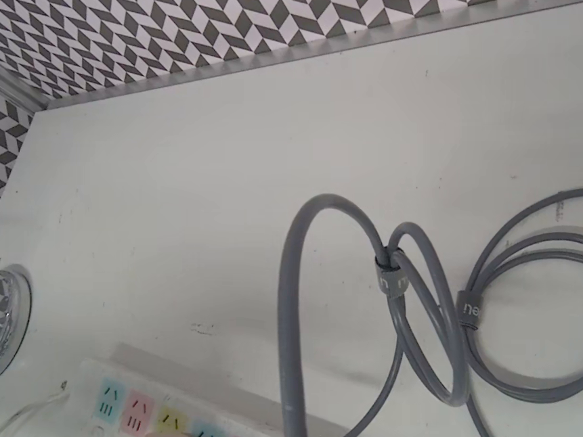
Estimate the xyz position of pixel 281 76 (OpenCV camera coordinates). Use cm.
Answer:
(-1.2, -14.5, 52.3)

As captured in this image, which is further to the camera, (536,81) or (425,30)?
(425,30)

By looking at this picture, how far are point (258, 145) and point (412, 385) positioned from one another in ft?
0.916

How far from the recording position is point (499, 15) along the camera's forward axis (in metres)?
0.435

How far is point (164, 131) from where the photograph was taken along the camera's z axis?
584 mm

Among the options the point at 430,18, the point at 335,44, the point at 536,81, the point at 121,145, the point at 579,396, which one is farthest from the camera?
the point at 121,145

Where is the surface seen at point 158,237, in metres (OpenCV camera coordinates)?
(-0.150, 0.022, 0.506)

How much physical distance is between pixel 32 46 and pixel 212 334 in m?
0.521

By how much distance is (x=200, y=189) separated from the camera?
50.8 centimetres

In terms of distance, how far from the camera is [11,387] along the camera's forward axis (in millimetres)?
519

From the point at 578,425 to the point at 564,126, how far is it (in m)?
0.203

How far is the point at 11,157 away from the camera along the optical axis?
0.782 m

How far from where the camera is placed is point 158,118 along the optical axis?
1.982 feet

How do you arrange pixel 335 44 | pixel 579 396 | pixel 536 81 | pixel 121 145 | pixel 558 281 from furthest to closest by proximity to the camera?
pixel 121 145 → pixel 335 44 → pixel 536 81 → pixel 558 281 → pixel 579 396

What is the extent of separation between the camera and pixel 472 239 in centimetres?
34.9

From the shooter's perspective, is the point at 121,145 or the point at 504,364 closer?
the point at 504,364

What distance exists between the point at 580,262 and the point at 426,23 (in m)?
0.260

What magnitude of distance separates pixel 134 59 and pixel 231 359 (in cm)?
43.3

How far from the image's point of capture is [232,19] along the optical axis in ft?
1.730

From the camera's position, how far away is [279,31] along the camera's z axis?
52.2 centimetres

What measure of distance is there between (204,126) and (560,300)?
40.4cm

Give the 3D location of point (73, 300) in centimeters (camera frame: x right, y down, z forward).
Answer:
(-26.3, 9.4, 52.8)

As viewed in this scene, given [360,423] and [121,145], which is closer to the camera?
[360,423]
